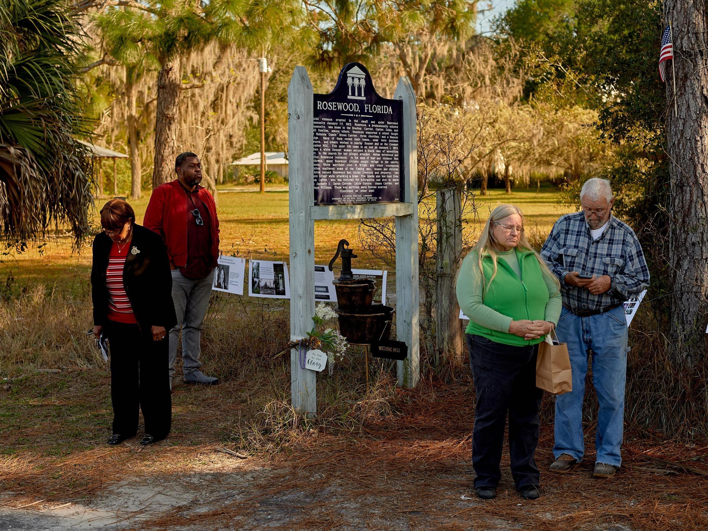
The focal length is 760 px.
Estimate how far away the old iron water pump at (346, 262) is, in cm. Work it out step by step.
Opposite edges: (346, 240), (339, 280)
True span ≈ 31.1 cm
Span in pixels = √((346 - 339)² + (280 - 240)²) = 41 px
Depth = focal length × true span / span in pixels = 760 × 31.1 / 41 = 576.5 cm
